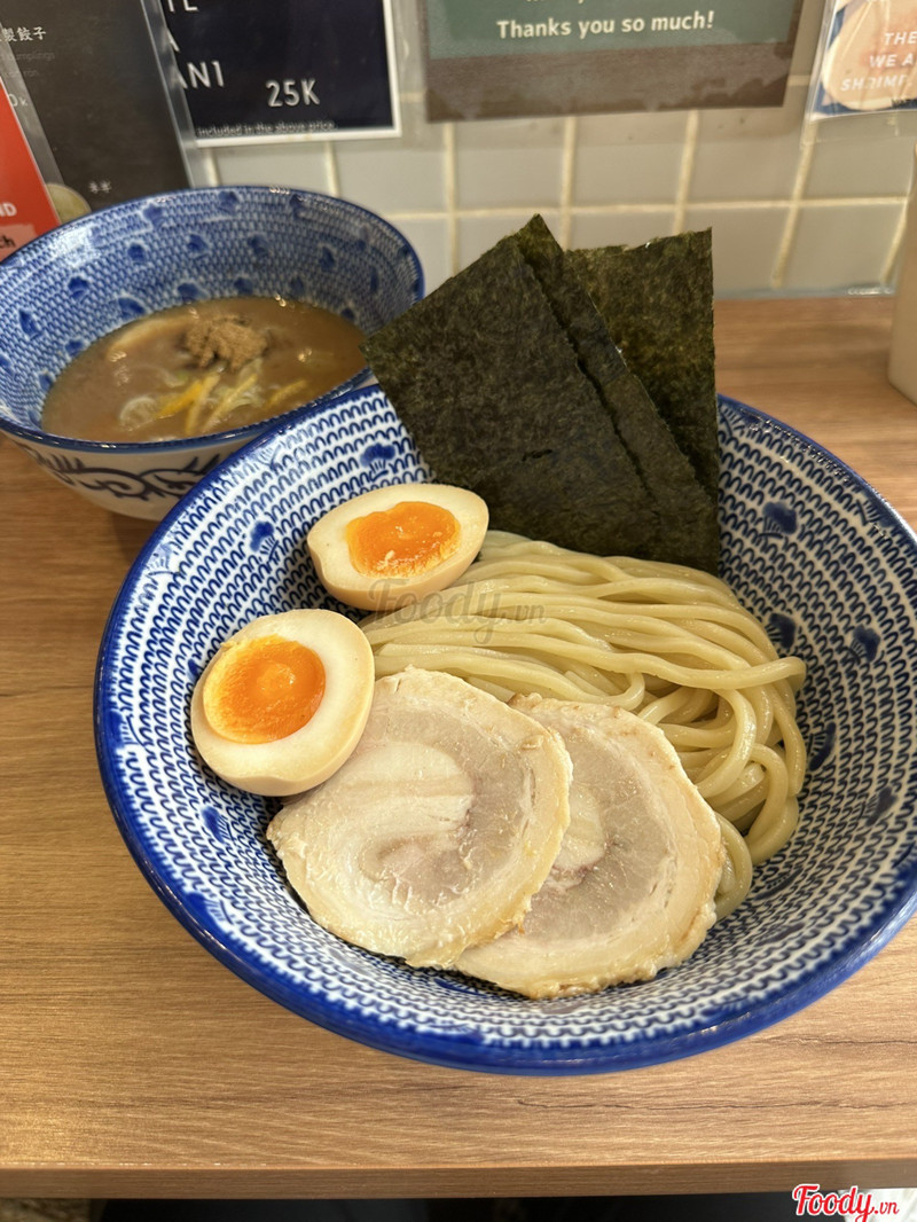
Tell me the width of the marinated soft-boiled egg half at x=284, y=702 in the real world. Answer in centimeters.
Looks like 4.7 centimeters.
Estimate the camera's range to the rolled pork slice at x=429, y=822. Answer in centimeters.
30.7 centimeters from the camera.
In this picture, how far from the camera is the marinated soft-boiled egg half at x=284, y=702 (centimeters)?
Depth: 32.0 centimeters.
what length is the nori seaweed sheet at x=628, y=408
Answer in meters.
Roughly 0.125 meters at its longest.
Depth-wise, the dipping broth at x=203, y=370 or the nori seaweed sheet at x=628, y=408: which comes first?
Pretty sure it's the nori seaweed sheet.
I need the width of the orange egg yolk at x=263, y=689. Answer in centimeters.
Roughly 3.0 centimeters.
